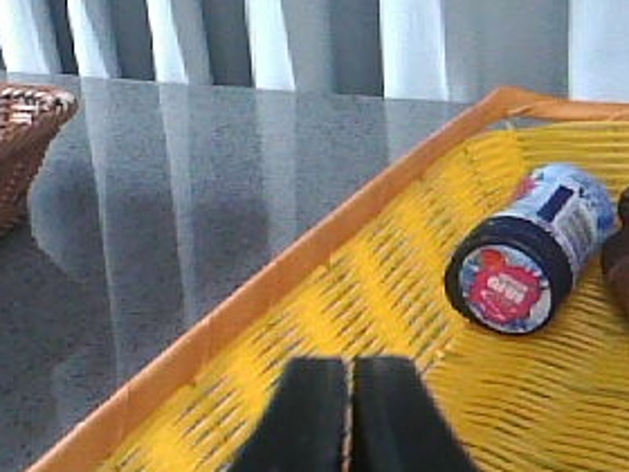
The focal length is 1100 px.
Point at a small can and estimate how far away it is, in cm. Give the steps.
Location: (517, 266)
Endpoints: (491, 217), (575, 280)
Span in the image = √((575 - 491)² + (280 - 217)²) = 105 px
Real span ≈ 4.2 cm
Depth = focal length × real span / span in the image = 1100 × 4.2 / 105 = 44.0 cm
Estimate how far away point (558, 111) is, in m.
0.56
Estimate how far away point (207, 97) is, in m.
0.83
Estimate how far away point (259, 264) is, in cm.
56.8
